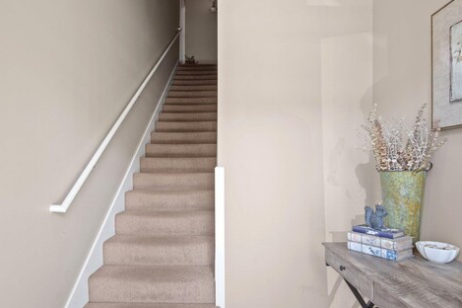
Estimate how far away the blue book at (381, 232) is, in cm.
143.1
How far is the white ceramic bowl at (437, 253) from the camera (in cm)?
133.2
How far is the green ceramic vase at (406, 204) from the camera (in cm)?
151.2
